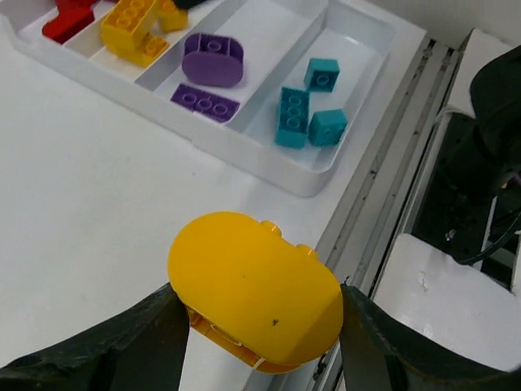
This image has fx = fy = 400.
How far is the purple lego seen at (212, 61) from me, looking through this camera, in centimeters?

40.3cm

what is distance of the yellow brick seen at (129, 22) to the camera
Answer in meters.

0.396m

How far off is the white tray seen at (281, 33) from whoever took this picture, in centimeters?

49.9cm

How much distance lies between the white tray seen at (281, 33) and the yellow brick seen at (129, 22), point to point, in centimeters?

18.9cm

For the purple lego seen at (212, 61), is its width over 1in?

yes

